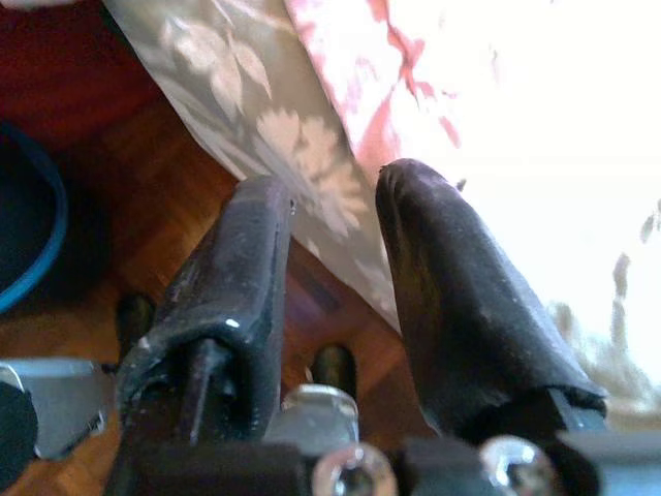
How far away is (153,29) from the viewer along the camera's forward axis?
311 millimetres

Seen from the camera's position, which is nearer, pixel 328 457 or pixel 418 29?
pixel 328 457

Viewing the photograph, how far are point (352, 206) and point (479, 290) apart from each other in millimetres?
233

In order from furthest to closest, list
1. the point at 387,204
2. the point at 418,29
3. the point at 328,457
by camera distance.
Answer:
the point at 418,29 > the point at 387,204 > the point at 328,457

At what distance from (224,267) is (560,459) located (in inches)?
2.16

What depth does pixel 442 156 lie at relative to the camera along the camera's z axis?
0.770ft

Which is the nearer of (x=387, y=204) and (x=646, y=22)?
(x=387, y=204)

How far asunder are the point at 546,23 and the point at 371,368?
1.765 feet

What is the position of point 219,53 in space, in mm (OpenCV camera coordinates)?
(-76, -135, 290)

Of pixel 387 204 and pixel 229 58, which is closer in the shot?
pixel 387 204

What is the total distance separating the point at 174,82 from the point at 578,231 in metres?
0.335

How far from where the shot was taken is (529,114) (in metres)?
0.245

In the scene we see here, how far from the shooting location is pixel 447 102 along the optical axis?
0.233 meters

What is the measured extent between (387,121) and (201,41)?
15.5 centimetres

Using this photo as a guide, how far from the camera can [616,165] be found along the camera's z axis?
0.245 meters

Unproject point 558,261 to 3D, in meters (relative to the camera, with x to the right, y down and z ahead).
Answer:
(0.141, 0.011, 0.248)

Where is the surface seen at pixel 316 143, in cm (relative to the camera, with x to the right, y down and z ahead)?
(-0.7, -6.9, 28.1)

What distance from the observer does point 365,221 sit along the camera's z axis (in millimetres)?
293

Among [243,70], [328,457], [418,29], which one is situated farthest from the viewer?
[243,70]

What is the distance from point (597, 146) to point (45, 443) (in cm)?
46.6

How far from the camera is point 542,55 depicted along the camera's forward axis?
0.784 feet

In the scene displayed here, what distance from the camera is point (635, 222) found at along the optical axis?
243 mm

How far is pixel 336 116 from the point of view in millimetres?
264
